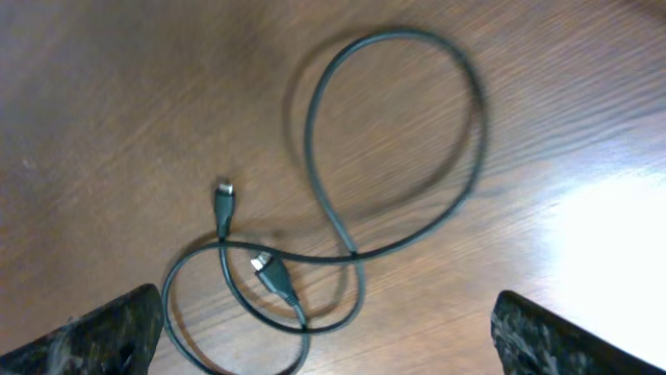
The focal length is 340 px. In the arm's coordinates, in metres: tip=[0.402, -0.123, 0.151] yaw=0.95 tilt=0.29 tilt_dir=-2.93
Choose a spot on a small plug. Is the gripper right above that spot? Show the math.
Small plug: pixel (272, 272)
Where the gripper would land: (377, 185)
Error right in the image ≈ -0.084 m
Error up in the image ≈ -0.077 m
Image right, in the arm's axes = (cos(yaw), sin(yaw)) = (cos(0.95), sin(0.95)) = (0.582, 0.813)
Image up, in the arm's axes = (-sin(yaw), cos(yaw)) = (-0.813, 0.582)
Move = error right · image right + error up · image up = -0.084 · (0.582, 0.813) + (-0.077) · (-0.813, 0.582) = (0.014, -0.113) m
Target = tip + move = (0.402, -0.123) + (0.014, -0.113) = (0.416, -0.236) m
Distance to move = √(0.014² + (-0.113)²) = 0.114 m
Lined up (within 0.02 m)? 0.114 ≥ 0.02, so no
